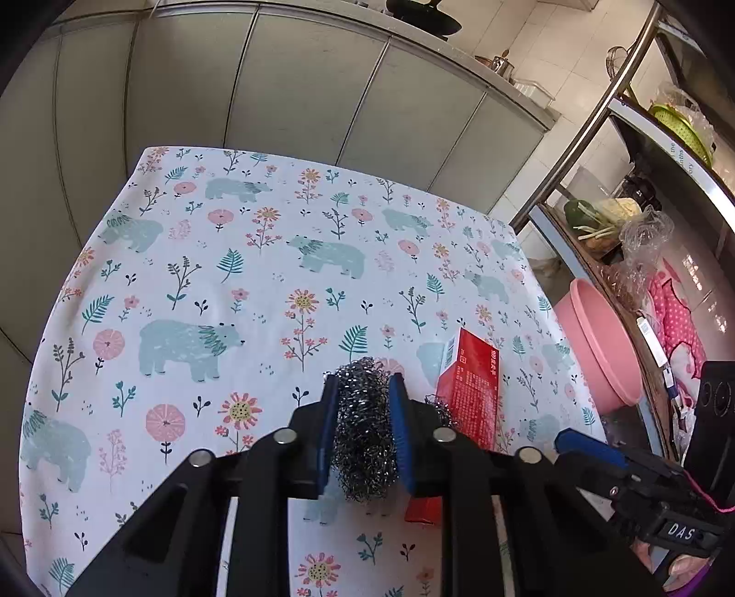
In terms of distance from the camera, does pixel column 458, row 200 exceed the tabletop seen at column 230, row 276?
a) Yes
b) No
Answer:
a)
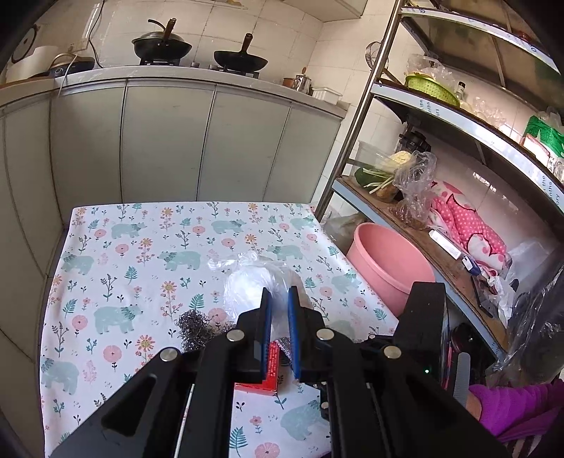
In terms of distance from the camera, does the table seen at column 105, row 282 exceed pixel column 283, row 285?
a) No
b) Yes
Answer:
b)
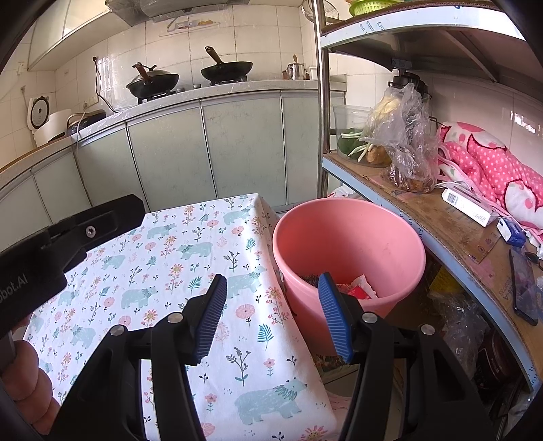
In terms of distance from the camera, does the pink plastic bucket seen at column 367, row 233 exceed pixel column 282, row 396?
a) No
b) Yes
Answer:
b)
